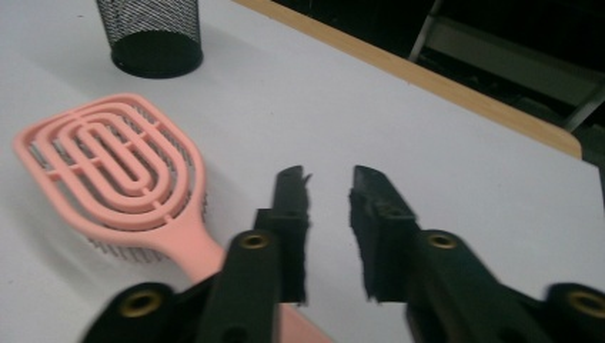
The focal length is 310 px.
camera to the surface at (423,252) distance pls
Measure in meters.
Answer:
Around 0.066 m.
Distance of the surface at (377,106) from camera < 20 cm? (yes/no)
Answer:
No.
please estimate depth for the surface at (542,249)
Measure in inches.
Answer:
Around 8.7 in.
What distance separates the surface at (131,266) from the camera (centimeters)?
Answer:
Around 16.6 cm.
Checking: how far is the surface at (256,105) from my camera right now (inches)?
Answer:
Around 11.0 in.
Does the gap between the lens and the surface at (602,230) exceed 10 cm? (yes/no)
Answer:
Yes.
